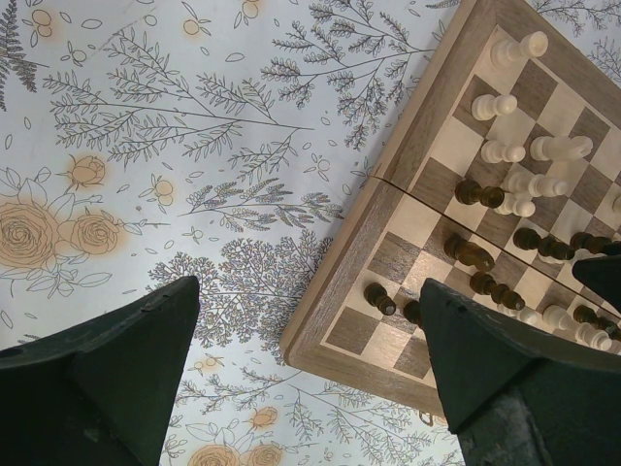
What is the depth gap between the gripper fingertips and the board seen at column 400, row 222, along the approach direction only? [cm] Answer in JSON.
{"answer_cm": 9.2}
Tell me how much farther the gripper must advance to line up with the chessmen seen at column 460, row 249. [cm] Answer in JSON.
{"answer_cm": 8.0}
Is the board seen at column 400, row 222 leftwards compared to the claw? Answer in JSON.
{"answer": false}
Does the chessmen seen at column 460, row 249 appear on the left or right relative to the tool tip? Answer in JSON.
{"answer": "right"}
